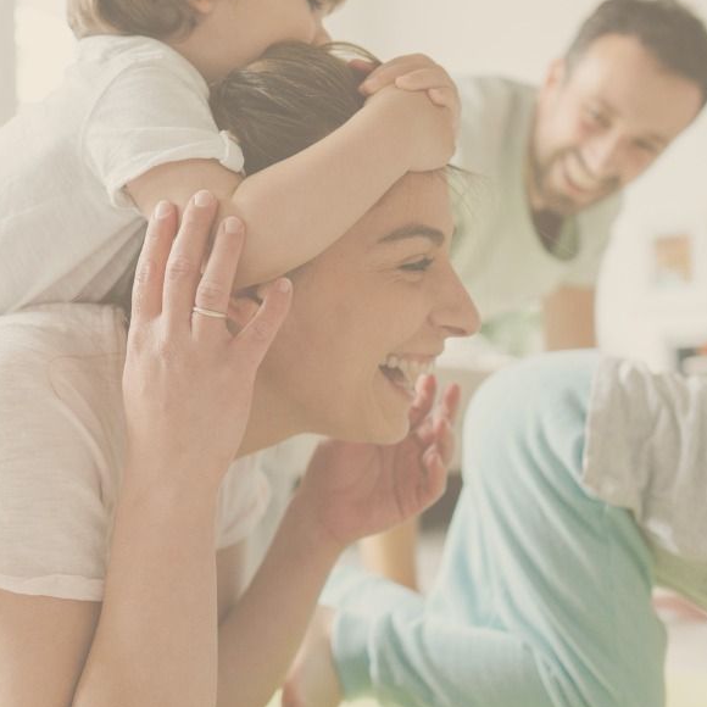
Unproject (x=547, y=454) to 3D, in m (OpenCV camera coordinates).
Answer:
(0.20, 0.10, 1.46)

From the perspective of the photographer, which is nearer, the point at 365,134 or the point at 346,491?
the point at 365,134

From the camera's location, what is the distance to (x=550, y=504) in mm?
1448

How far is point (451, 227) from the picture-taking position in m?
1.21

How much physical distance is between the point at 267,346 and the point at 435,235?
0.26 meters

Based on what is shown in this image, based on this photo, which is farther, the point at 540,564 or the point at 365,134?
the point at 540,564

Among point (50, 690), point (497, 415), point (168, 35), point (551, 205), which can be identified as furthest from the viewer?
point (551, 205)

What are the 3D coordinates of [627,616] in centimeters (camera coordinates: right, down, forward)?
(28, 27, 143)

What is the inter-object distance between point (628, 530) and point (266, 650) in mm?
388

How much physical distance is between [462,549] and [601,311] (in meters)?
5.43

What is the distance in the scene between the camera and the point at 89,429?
977mm

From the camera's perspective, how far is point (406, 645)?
1.54 m

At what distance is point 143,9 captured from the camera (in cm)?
129

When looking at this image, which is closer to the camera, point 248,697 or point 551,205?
point 248,697

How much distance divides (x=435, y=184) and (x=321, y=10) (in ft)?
0.99

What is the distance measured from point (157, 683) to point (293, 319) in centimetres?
36

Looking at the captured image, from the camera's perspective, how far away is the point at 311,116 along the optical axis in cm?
114

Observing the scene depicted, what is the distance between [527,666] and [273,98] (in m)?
0.67

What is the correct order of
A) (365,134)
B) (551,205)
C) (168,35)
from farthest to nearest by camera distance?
(551,205)
(168,35)
(365,134)

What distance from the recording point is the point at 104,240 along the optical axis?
113 centimetres

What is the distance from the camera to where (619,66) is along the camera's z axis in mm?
2313

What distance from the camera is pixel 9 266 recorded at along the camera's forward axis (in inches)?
43.5

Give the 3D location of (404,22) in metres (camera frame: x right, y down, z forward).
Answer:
(0.27, -1.76, 7.29)
